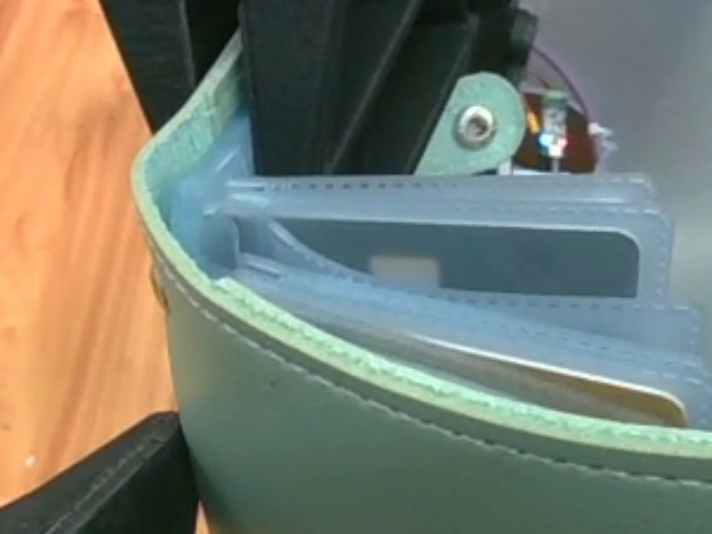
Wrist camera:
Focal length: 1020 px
Depth check: which is nearer the camera, the point at 5,459 or the point at 597,490?
point at 597,490
How far does the camera sit from the point at 611,315 in cm? Just the number.
11.0
Identify whichever of the point at 341,289 and the point at 564,46 lies farther from the camera.
point at 564,46
What's the length of the vector from the point at 604,213 to the point at 308,34 in cm? Just the number.
4.6
So is the point at 308,34 further from the camera than 30 cm, would you say? Write 1 for yes and 0 for no.
0
Depth reading at the point at 604,213 in cm? Just the number.
11.2
